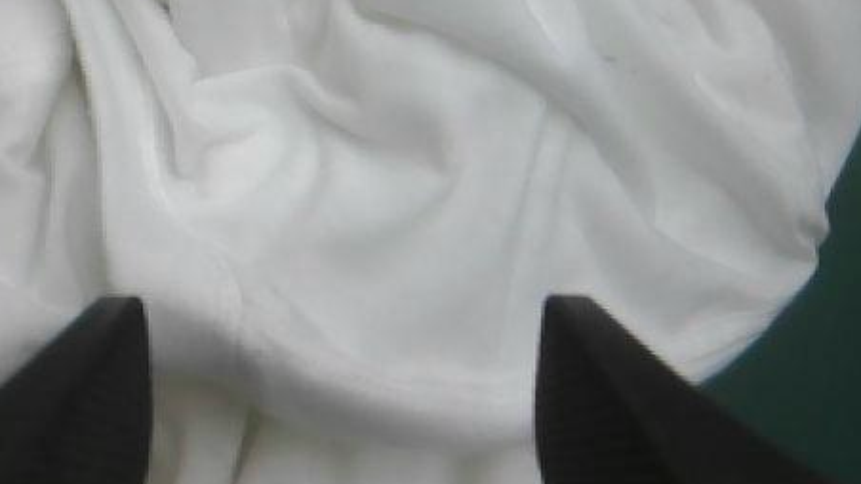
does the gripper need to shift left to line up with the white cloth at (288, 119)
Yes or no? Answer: Yes.
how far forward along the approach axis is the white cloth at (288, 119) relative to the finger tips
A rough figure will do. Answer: Around 12 cm.
